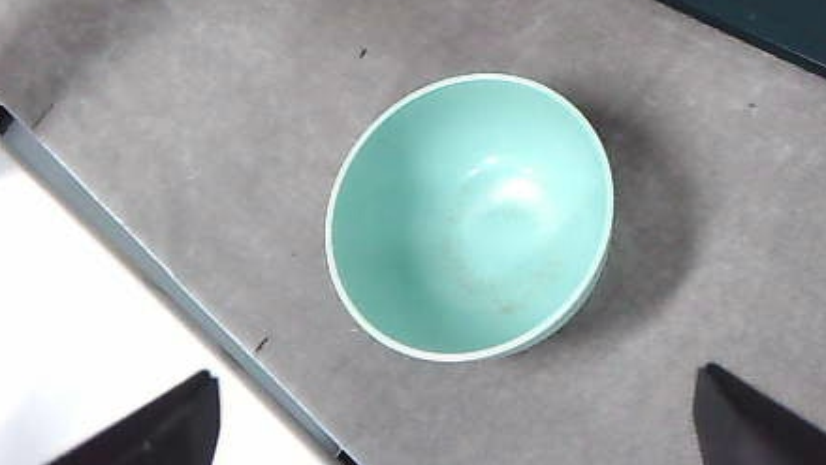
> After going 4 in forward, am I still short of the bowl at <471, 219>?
Yes
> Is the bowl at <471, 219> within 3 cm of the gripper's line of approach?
No
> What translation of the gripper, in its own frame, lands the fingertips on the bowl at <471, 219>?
0.2 in right; 3.1 in down; 9.8 in forward
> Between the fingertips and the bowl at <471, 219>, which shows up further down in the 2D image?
The fingertips
